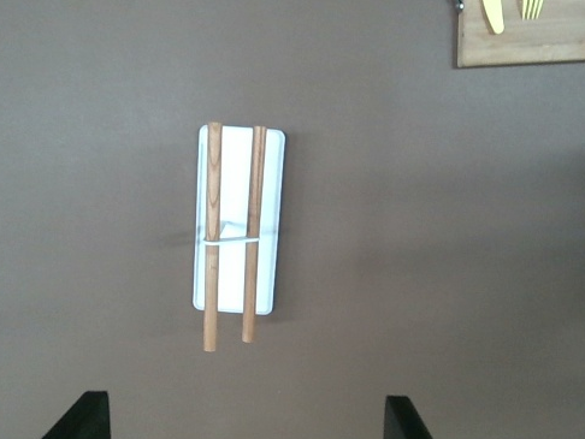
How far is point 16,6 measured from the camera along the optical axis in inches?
21.84

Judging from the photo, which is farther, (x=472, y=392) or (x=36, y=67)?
(x=472, y=392)

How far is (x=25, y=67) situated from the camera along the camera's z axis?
22.25 inches

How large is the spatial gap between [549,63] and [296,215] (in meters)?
0.357

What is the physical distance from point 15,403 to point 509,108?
0.773 metres

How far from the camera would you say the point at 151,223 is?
0.599 meters

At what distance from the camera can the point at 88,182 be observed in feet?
1.932

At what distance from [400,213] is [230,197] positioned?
218 mm

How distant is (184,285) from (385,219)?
0.277 meters

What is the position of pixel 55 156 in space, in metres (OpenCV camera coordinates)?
(-0.299, -0.079, 0.583)

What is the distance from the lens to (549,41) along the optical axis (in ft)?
1.859

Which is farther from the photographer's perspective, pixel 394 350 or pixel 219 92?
pixel 394 350

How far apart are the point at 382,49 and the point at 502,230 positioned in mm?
275

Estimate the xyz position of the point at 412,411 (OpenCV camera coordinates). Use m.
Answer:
(0.035, 0.057, 0.136)

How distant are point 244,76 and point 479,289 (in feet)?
1.344

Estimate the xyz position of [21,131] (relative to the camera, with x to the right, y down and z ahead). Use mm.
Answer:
(-340, -110, 576)

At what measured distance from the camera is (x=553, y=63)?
581 mm

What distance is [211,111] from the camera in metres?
0.580

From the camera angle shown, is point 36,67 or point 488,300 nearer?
point 36,67

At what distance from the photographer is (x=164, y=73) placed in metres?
0.571

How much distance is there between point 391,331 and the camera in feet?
2.065
